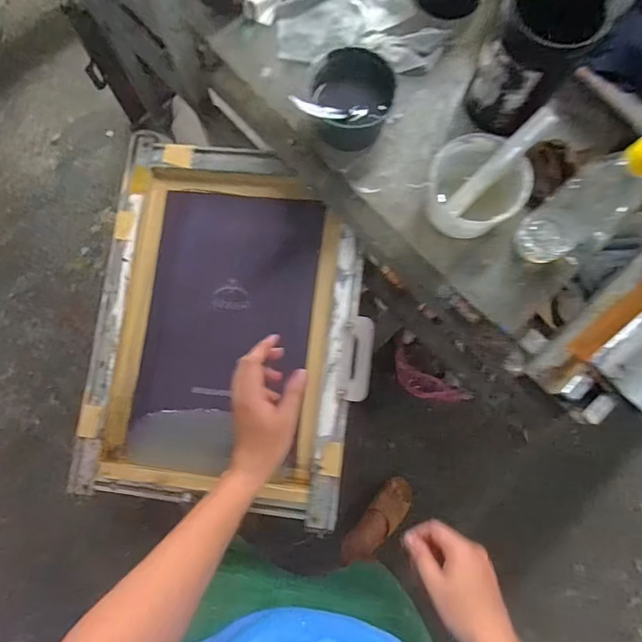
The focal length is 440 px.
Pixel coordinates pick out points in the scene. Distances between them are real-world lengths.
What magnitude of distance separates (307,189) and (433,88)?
223mm

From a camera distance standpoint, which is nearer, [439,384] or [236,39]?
[236,39]

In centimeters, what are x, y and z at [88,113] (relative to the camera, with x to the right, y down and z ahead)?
(-76.1, -67.7, 145.1)

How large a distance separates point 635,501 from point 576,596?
12.36 inches

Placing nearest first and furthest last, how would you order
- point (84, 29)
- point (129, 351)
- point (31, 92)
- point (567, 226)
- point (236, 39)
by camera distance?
point (567, 226)
point (236, 39)
point (129, 351)
point (84, 29)
point (31, 92)

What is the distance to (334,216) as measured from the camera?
0.674 m

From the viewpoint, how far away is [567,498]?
1243 millimetres

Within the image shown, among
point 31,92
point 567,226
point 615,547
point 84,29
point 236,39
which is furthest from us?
point 31,92

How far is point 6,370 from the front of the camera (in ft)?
4.502

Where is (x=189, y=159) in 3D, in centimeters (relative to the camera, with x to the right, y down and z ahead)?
(-21.2, -26.2, 71.9)

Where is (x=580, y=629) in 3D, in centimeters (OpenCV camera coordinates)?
(71.1, 84.2, 121.4)

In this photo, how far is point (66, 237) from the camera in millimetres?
1410

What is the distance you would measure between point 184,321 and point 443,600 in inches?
20.13

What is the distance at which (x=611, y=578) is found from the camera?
4.068 feet

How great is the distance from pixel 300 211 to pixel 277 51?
218mm

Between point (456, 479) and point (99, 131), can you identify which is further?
point (99, 131)

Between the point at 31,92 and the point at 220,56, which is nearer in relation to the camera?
the point at 220,56

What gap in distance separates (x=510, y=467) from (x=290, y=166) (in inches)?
41.63

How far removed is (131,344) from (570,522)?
1247 mm

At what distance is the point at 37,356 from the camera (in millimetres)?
1389

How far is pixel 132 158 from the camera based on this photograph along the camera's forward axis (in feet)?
2.337

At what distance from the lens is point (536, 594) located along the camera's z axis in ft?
3.995

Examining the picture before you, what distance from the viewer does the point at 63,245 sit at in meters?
1.415
